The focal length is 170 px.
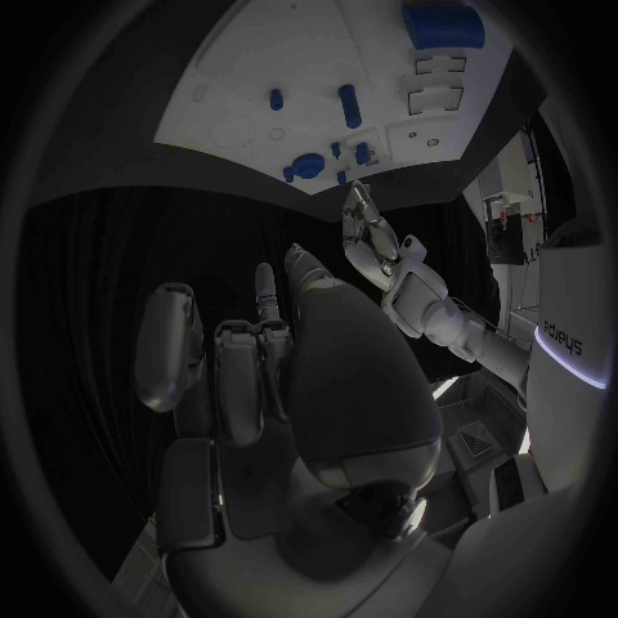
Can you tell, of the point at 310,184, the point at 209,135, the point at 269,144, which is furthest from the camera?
the point at 310,184

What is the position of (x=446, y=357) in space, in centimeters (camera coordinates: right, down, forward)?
(105.0, 29.0, 101.0)

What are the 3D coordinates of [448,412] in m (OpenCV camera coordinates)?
(2.121, 1.229, 1.842)

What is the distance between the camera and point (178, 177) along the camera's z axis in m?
0.22

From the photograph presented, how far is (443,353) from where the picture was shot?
1.01 m

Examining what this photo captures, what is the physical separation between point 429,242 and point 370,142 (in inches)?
41.56

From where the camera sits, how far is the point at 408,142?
20.6cm

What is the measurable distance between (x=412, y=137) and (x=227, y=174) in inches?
12.91

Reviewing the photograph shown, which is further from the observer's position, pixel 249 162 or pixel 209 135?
pixel 249 162

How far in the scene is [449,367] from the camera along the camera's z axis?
3.350 ft

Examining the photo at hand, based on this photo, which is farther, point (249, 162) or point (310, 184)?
point (310, 184)

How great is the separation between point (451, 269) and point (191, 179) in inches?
57.13

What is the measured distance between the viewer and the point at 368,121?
0.584 feet

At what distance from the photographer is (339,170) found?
32.4cm

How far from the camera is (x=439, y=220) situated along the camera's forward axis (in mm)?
912

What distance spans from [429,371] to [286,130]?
140.0 cm

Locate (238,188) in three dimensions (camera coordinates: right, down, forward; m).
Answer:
(-0.149, -0.218, 0.337)

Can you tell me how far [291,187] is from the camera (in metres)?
0.39

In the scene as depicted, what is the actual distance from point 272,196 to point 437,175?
448mm

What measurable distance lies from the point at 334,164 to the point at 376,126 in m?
0.12

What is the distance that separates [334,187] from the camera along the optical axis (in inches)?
16.57

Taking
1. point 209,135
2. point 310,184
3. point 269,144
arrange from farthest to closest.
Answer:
point 310,184, point 269,144, point 209,135

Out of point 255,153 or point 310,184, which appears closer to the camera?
point 255,153
